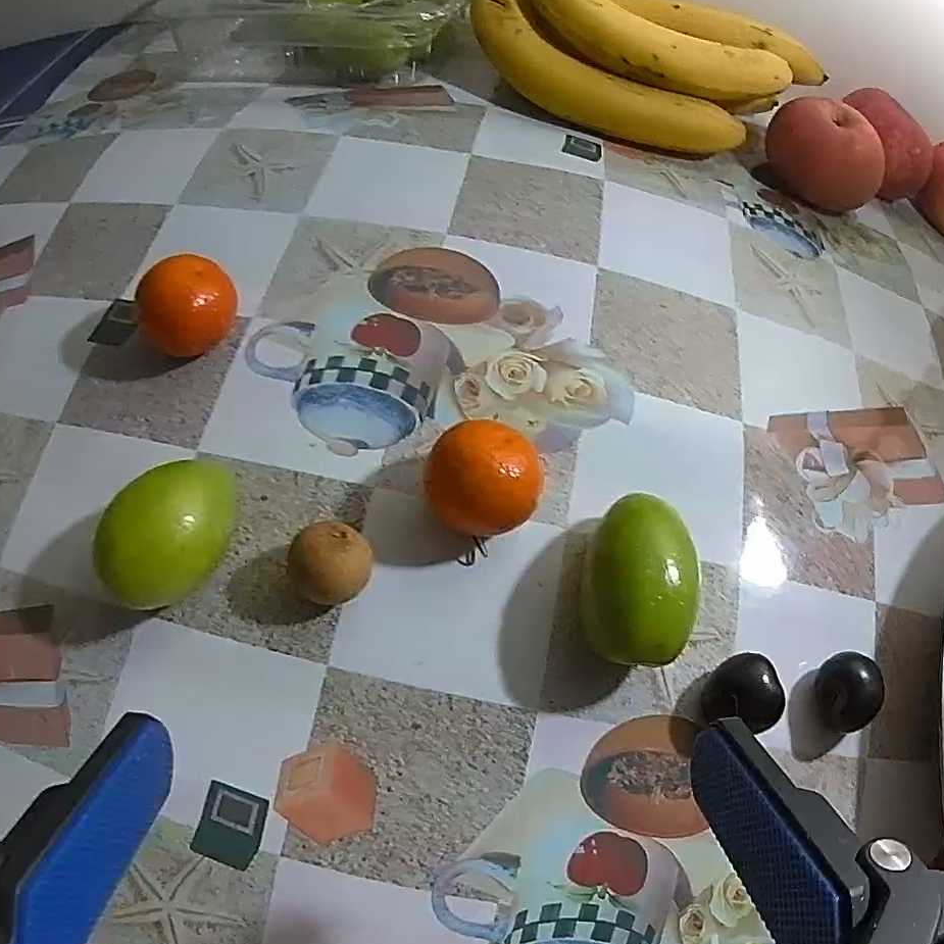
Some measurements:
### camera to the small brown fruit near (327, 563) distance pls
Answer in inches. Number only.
6.9

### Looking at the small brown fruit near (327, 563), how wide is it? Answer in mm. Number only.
26

